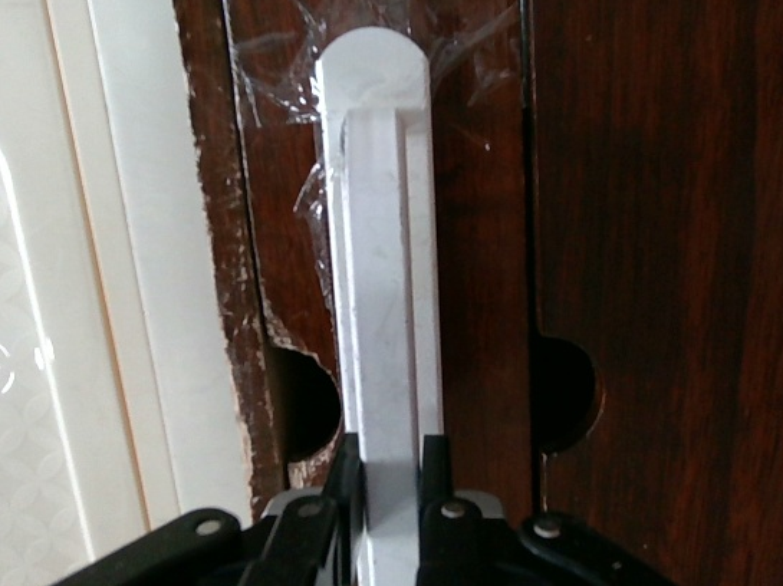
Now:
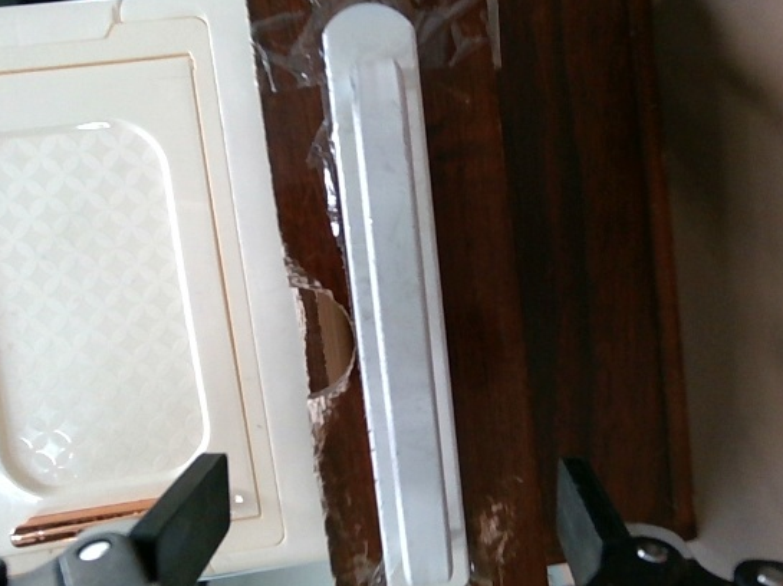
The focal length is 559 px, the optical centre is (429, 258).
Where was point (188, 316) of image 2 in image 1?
[61, 421]
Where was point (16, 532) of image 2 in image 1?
out of view
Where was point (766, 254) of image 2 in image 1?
out of view
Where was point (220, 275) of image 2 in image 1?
[112, 360]
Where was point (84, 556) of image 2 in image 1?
on the gripper
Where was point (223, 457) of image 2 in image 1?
on the gripper
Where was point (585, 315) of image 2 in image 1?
[721, 466]
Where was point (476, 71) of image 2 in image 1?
moved
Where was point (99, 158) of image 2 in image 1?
out of view
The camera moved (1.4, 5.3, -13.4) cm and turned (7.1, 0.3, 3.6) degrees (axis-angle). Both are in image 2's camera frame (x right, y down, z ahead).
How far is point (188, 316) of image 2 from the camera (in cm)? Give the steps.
Same point in image 1: (61, 421)
Lens distortion: small
With the camera's turn undone = (61, 421) rotated by (-7.1, -0.3, -3.6) degrees = (53, 525)
Parallax in y = 525 - 316 = 209 px
Pixels from centre = 525 - 258 = 267 px
Depth = (focal length × move down - pixels from centre × move ahead) / parallax = (559 × 5.3 - 267 × (-13.4)) / 209 = (2962.7 - (-3577.8)) / 209 = 6540.5 / 209 = 31.3 cm
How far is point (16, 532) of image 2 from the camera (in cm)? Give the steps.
Same point in image 1: out of view, so can't triangulate
Depth by eye ≈ 31.0 cm
